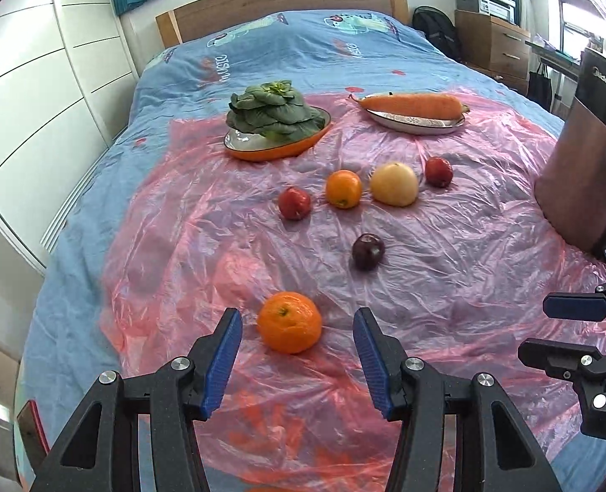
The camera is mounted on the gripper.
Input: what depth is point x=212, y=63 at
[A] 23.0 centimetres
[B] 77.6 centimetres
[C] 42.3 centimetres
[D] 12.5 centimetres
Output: B
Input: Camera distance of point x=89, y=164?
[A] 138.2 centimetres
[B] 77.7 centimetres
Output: B
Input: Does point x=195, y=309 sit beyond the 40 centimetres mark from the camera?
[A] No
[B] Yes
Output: A
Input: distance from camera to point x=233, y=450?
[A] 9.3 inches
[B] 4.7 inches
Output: B
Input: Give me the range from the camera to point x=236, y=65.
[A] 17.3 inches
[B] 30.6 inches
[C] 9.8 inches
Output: B
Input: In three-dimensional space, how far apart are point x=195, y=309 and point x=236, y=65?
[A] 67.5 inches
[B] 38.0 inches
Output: B
